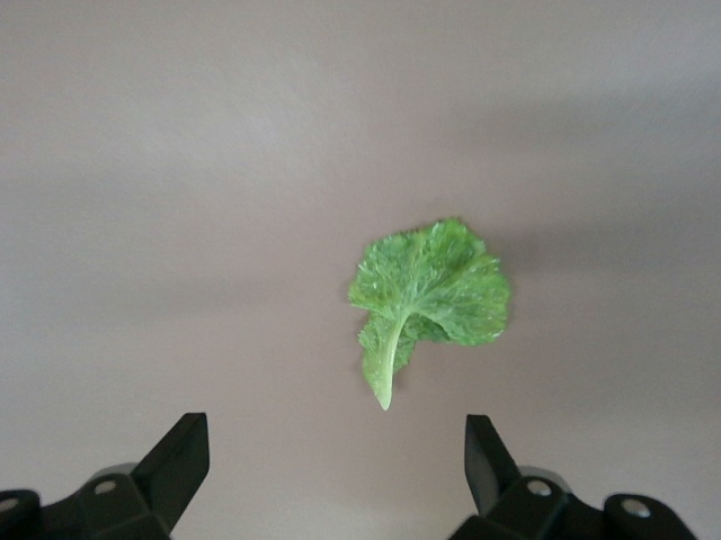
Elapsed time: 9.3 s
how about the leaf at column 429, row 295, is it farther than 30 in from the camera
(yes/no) No.
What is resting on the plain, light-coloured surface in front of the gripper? A green leaf is resting on the surface.
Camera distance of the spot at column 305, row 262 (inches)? 15.2 in.
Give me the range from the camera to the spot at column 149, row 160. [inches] 14.6 in.
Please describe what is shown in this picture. A green leaf with a pale stem lies on a plain, light greyish surface, with two black gripper fingers visible at the bottom edge.
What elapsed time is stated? The stated elapsed time is 9.3 s.
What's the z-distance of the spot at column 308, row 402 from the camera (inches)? 17.0 in.
